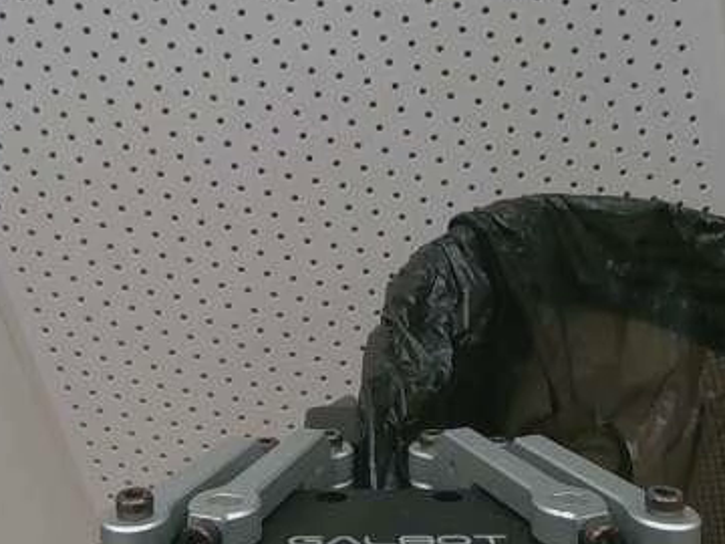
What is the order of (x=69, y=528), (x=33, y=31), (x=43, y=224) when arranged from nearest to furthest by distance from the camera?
(x=33, y=31), (x=43, y=224), (x=69, y=528)

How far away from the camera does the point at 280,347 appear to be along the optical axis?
577 mm

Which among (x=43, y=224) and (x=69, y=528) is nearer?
(x=43, y=224)

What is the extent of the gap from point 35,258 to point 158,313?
94 mm

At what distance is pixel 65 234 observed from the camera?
54.7 centimetres

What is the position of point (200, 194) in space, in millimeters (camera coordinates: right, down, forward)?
(-112, -53, 540)

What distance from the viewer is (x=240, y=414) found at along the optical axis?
593 mm

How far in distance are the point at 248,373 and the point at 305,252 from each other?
0.335 feet

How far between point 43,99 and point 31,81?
0.01 meters

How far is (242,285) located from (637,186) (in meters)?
0.28

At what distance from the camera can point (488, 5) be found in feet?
1.66

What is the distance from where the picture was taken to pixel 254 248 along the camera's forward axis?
55.3cm

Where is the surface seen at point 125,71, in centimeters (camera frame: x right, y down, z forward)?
(-15.7, -13.3, 51.3)

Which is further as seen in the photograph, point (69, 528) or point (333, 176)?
point (69, 528)

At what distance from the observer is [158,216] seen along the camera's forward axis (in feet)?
1.79

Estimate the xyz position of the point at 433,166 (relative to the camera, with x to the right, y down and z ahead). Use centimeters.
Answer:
(4.8, -7.2, 53.8)

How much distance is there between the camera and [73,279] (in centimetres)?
55.8

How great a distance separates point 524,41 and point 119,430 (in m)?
0.40

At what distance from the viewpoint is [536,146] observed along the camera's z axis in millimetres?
535

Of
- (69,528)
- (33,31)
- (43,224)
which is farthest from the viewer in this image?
(69,528)

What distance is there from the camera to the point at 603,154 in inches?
21.18

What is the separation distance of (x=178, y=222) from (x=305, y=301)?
4.13 inches
